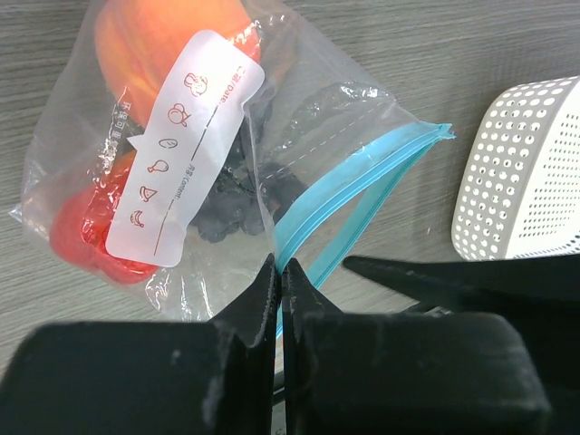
[INFO] distance from camera to pixel 320,193 (inches): 5
[INFO] pixel 139,21 camera range (inches): 6
[INFO] further back: pixel 557,312 or pixel 121,353: pixel 557,312
